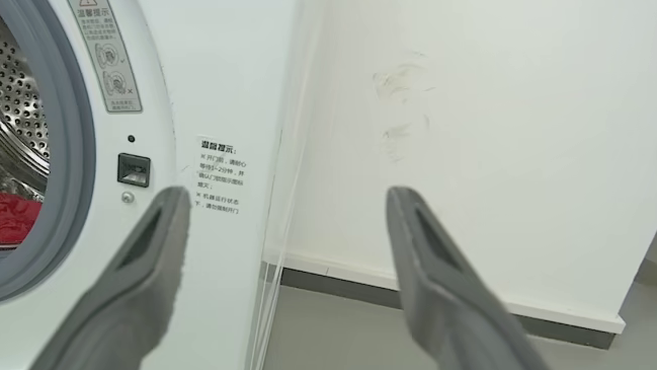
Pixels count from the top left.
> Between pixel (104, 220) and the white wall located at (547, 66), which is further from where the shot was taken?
The white wall located at (547, 66) lies farther out.
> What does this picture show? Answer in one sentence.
Two grey gripper fingers reach toward the front of a white washing machine with its round door opening at the left, beside a scuffed white wall and a grey floor.
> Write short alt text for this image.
A robot gripper in front of an open front-loading washer next to a marked white wall.
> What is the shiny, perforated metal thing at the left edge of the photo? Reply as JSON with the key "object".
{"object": "washing machine drum"}
